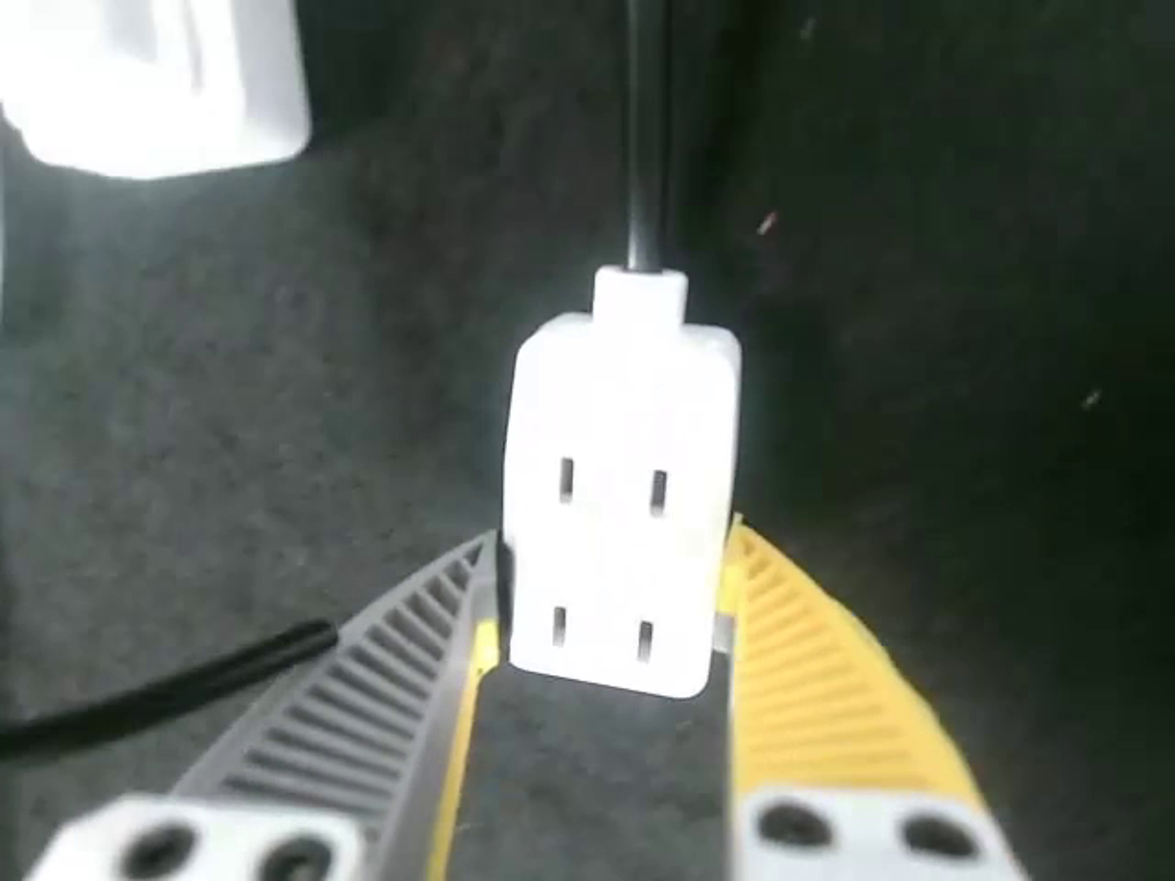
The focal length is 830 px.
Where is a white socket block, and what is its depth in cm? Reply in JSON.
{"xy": [621, 435], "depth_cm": 10.7}
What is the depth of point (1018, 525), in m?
0.12
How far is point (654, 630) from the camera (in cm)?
11.1
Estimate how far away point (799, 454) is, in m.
0.12
